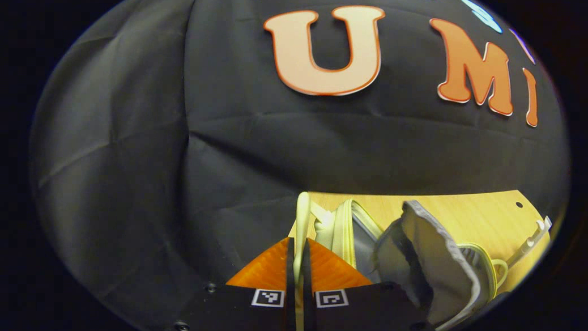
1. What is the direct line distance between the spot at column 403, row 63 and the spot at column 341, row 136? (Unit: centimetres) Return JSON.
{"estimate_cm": 32.5}
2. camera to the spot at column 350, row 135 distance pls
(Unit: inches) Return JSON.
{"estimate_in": 20.7}
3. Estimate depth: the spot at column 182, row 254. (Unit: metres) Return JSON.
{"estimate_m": 0.482}
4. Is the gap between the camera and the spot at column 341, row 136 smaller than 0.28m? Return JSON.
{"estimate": false}
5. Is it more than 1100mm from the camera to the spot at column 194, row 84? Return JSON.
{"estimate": false}
